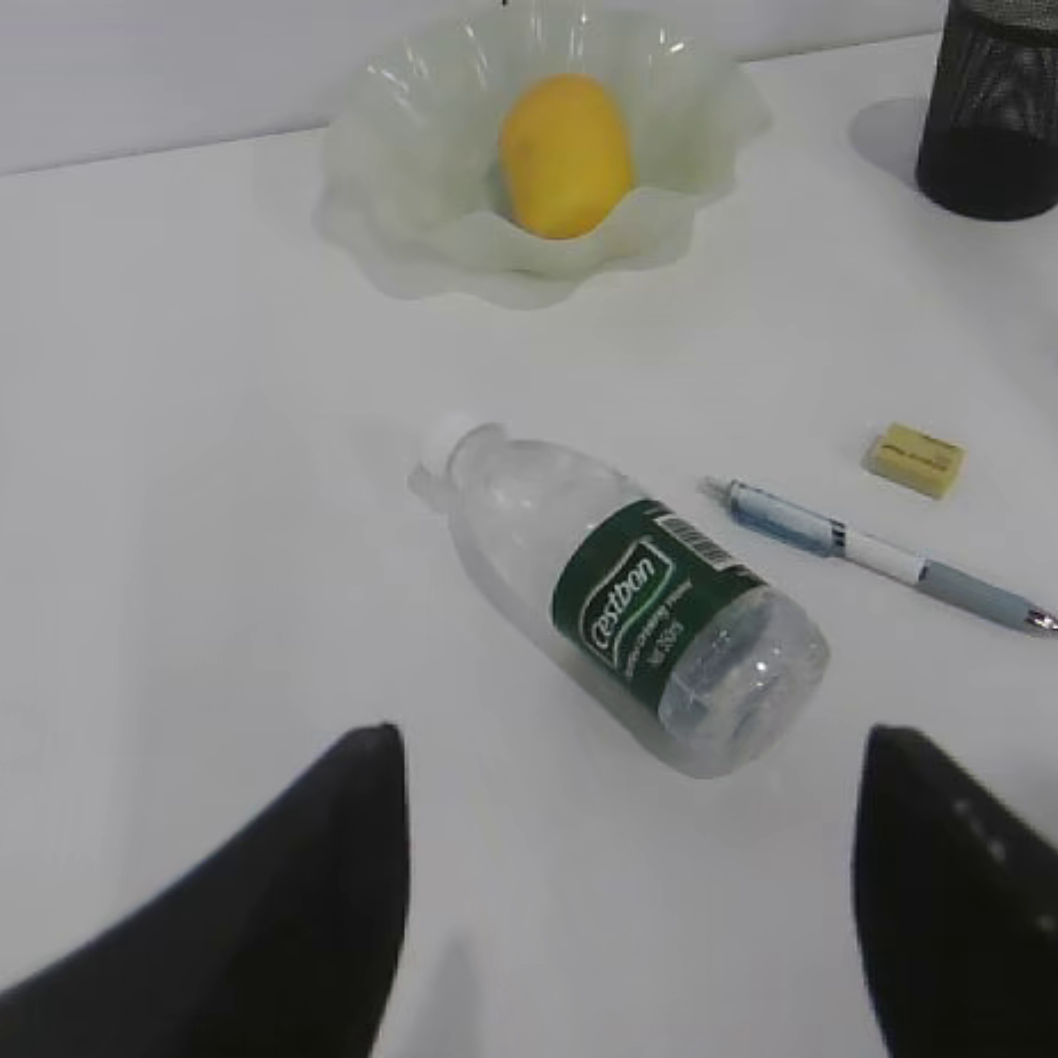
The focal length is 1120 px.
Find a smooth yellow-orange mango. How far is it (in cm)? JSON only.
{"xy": [565, 138], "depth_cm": 53.8}
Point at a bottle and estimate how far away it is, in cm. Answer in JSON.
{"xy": [707, 645], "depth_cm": 35.3}
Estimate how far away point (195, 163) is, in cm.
63.1
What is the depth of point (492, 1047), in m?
0.325
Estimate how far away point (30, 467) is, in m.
0.482
